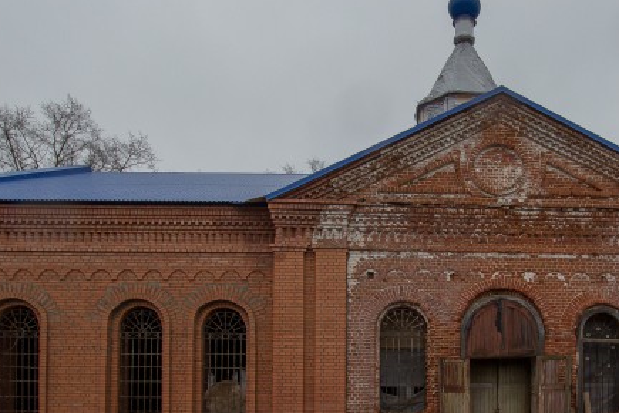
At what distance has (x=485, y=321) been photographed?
11.8 meters

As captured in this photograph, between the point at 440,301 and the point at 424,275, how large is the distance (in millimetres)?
493

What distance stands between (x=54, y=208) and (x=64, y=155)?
863 inches

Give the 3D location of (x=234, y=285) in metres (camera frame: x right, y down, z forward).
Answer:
(-1.22, 1.32, 12.65)

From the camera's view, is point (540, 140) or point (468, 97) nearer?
point (540, 140)

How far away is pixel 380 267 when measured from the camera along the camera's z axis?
12.1 metres

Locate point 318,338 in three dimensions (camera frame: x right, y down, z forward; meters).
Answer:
(0.16, 2.12, 11.95)

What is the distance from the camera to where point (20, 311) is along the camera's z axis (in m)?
13.3

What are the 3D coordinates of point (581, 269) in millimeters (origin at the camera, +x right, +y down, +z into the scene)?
(4530, 1062, 11741)

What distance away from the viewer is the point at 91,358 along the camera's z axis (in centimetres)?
1288

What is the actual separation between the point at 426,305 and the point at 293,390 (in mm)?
2513

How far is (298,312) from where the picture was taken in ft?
39.5

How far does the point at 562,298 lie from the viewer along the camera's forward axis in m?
11.7

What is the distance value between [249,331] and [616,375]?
623cm

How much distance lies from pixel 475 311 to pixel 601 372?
2410mm

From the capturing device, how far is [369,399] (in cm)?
1185

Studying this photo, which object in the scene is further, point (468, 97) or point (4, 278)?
point (468, 97)

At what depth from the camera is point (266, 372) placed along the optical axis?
12.5 metres

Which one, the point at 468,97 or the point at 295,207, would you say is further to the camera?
the point at 468,97

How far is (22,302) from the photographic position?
1318 centimetres

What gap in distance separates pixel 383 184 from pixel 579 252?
349 centimetres
